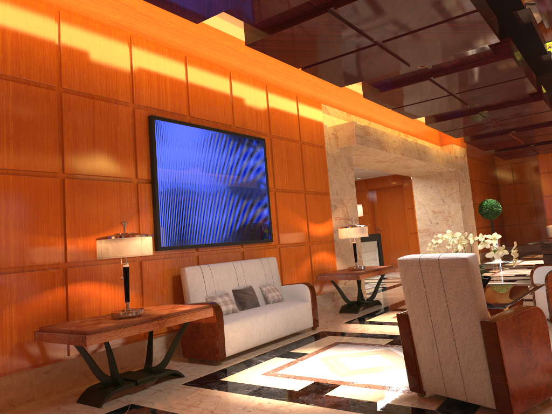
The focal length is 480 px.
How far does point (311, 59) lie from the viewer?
577 cm

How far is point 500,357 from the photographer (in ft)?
8.85

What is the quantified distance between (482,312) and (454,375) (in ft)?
1.59

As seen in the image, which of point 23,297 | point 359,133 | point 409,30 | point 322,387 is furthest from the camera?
point 359,133

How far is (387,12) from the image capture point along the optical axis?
471 centimetres

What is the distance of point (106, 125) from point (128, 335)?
214 centimetres

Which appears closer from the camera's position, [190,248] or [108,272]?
[108,272]

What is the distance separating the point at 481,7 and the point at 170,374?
4780 mm

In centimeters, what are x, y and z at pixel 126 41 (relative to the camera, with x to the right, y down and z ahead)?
(-158, -156, 507)

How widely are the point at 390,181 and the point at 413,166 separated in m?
4.01

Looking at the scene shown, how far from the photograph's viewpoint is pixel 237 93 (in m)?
6.46

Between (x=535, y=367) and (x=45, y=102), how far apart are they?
427 centimetres

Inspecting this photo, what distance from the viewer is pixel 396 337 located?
5.18 meters

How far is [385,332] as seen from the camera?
5.48 metres

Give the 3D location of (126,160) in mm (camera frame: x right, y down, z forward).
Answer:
(-1521, -280, 4858)

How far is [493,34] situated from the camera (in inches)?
215

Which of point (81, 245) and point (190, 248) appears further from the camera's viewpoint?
point (190, 248)

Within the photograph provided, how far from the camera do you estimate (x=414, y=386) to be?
10.6 ft

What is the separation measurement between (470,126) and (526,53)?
2077mm

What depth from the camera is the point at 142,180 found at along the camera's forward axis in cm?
502

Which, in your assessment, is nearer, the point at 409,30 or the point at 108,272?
the point at 108,272

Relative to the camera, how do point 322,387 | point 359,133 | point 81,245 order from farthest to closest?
point 359,133 > point 81,245 > point 322,387

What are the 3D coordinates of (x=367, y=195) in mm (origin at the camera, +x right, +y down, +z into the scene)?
(3164, 277, 16446)
